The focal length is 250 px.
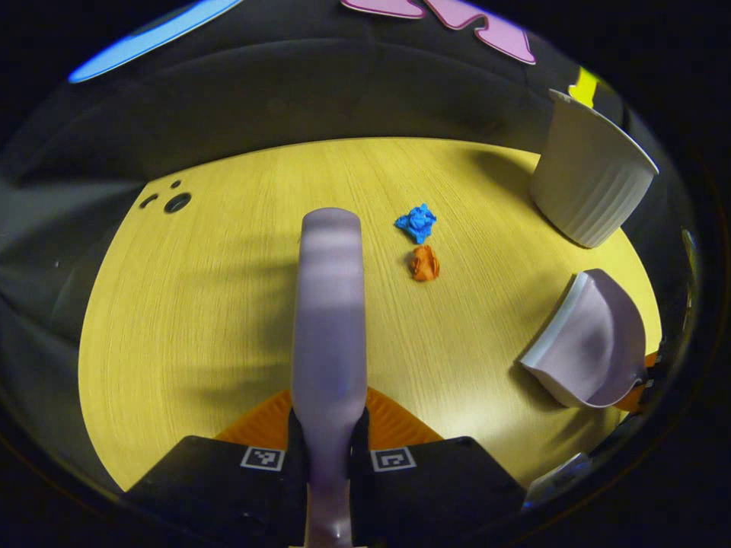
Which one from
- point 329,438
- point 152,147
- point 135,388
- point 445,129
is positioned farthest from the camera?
point 445,129

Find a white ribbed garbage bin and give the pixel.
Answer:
(588, 183)

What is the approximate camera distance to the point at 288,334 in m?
0.207

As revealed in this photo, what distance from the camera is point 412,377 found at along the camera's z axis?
195mm

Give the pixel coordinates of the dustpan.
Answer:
[588,342]

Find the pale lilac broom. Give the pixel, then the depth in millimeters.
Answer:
[330,320], 121 millimeters

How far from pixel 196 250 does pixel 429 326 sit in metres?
0.287

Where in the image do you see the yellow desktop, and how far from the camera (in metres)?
[204,304], 0.212 metres

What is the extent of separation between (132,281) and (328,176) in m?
0.334

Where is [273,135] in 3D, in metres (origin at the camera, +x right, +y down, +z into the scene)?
(-0.148, -0.280, 0.342)

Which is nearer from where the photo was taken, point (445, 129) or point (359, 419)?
point (359, 419)

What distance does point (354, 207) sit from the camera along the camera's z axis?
0.299 m

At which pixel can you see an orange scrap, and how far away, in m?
(425, 263), 0.245 m

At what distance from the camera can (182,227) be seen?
0.268 meters

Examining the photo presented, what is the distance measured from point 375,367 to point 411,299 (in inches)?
3.23

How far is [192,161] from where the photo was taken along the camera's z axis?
1.075 ft

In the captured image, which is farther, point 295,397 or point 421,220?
point 421,220

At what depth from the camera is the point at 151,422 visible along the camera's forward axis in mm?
129

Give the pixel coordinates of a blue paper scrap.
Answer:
(416, 223)

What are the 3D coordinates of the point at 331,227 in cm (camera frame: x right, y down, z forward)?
(-2.0, -3.3, 14.8)

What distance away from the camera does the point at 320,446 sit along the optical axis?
0.090 meters

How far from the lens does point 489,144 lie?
0.456m

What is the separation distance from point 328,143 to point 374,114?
0.357 feet
